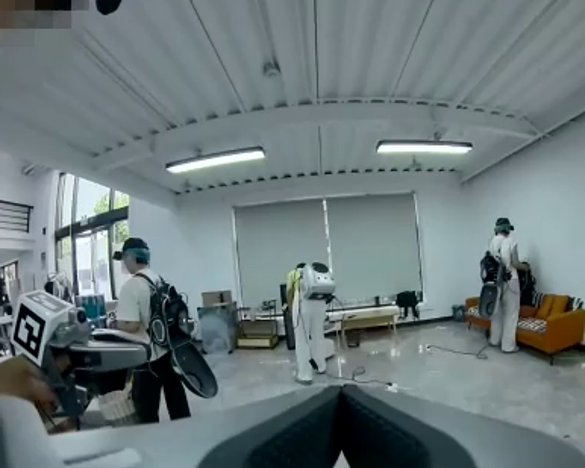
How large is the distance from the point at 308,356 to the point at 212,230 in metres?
3.100

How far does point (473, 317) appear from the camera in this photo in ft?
8.821

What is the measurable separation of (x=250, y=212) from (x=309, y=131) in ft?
7.108

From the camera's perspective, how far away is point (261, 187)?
4415 mm

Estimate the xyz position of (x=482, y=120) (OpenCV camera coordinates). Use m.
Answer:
(2.064, -1.414, 1.981)

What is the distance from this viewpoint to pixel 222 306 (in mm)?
3684

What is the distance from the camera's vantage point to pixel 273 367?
2.818m

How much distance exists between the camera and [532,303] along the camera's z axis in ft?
6.331

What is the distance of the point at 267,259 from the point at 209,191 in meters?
1.755

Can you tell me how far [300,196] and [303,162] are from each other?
2.467 ft

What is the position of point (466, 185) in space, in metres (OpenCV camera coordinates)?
(3.338, -1.092, 3.727)

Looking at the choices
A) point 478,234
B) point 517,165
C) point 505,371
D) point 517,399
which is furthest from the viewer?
point 478,234

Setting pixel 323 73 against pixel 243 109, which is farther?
pixel 243 109

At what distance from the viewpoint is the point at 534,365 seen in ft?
4.274

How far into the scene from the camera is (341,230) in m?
4.209

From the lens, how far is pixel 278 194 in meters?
4.370

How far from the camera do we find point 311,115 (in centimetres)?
225.8

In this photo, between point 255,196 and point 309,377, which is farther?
point 255,196

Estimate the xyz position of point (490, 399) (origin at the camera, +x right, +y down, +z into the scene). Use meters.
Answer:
(1.623, 1.363, 1.148)

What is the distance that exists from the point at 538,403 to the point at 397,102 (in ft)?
10.285

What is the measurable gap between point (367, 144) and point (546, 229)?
9.000 feet

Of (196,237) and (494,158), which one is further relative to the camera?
(196,237)

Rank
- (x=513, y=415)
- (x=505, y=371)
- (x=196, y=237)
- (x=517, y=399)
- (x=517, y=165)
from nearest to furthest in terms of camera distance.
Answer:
1. (x=513, y=415)
2. (x=517, y=399)
3. (x=505, y=371)
4. (x=517, y=165)
5. (x=196, y=237)
